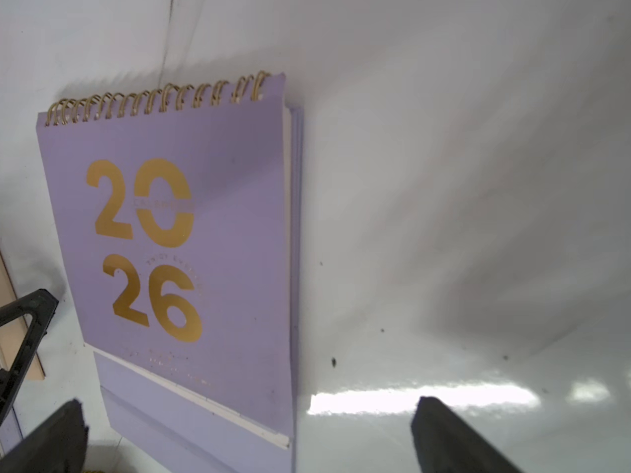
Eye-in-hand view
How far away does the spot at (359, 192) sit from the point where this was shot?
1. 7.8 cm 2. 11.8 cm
2
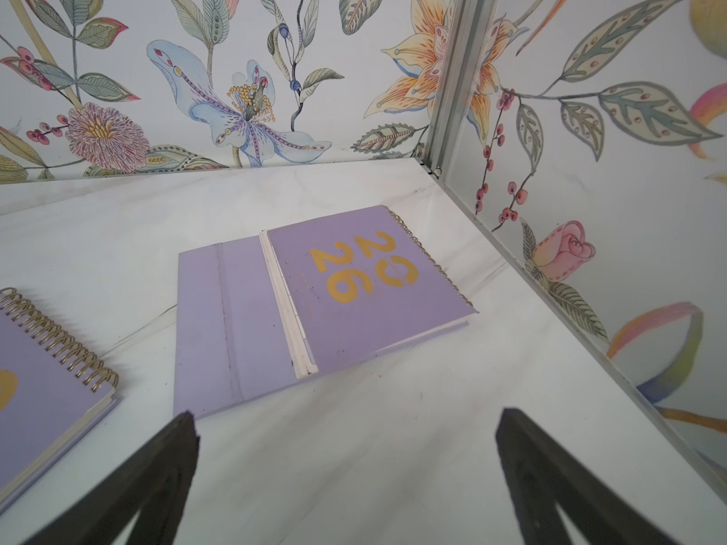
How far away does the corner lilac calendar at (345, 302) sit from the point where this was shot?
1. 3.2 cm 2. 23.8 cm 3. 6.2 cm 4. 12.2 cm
2
